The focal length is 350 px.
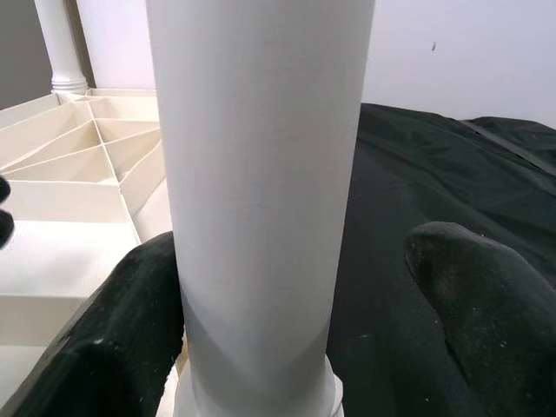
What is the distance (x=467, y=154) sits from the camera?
490 mm

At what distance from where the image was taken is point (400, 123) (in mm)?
551

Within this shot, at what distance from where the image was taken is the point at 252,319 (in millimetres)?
65

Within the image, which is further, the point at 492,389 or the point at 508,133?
the point at 508,133

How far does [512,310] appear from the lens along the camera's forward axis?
61 millimetres

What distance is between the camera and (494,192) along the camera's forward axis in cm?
39.1

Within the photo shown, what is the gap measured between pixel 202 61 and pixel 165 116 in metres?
0.01

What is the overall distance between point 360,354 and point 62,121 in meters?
0.51

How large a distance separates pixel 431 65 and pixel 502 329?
55.3 cm

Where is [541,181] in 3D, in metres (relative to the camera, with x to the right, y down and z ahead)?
(0.322, -0.028, 0.425)

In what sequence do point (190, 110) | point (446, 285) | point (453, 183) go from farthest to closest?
point (453, 183) > point (446, 285) > point (190, 110)

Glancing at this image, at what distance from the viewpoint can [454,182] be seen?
0.41 meters

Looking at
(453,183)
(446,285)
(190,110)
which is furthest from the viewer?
(453,183)

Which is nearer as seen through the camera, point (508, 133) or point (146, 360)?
point (146, 360)

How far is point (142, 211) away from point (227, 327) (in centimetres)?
25.8

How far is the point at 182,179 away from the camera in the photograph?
0.197ft

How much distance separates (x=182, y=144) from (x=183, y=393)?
6.8 centimetres

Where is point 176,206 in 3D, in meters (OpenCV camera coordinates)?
(-0.019, 0.000, 0.064)

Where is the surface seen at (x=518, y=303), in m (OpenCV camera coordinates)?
(0.042, 0.017, 0.061)

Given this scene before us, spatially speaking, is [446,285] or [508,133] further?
[508,133]

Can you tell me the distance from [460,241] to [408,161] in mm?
417

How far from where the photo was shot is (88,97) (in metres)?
0.54

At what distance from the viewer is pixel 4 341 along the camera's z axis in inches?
7.12
